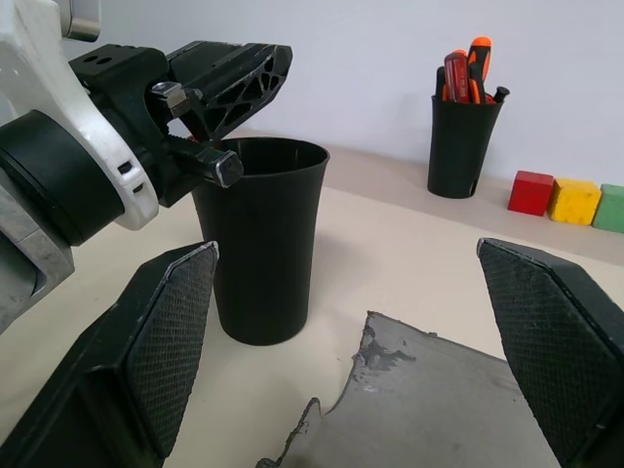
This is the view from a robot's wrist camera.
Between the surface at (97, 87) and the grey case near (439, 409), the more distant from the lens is the grey case near (439, 409).
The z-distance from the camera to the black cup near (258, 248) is 20.5 centimeters.
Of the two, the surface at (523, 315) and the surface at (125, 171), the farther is the surface at (125, 171).
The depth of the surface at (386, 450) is 17.6 centimeters.
